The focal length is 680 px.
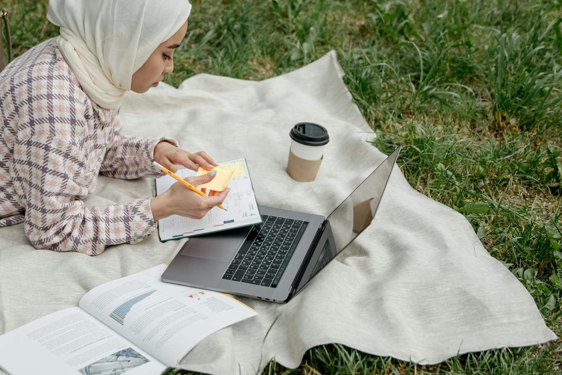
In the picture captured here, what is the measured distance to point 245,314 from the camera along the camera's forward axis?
237 centimetres

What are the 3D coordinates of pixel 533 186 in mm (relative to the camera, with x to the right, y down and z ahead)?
(1242, -5, 3399)

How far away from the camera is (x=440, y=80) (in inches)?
161

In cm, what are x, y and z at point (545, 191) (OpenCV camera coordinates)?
(129, 2, 337)

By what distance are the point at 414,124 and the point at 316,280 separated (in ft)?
4.83

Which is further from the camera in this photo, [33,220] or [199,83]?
[199,83]

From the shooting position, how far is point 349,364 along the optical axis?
7.23 ft

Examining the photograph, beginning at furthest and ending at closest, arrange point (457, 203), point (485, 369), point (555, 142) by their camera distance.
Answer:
point (555, 142), point (457, 203), point (485, 369)

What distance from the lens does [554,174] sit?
133 inches

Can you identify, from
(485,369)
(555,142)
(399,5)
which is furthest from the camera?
(399,5)

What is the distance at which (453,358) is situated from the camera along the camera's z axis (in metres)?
2.31

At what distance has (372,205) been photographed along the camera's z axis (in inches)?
96.4

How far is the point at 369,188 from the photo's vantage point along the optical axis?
2.53 m

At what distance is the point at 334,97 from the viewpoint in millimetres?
3924

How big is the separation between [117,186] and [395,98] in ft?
5.57

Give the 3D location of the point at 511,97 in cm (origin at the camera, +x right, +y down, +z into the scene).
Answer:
(130, -51, 388)

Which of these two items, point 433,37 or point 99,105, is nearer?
point 99,105

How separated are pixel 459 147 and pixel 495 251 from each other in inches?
31.2

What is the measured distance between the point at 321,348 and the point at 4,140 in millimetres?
1388

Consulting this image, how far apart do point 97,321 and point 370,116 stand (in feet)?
6.83

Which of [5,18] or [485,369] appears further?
[5,18]

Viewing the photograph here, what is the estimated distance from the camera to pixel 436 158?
3.40m

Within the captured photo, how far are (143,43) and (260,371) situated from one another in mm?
1239
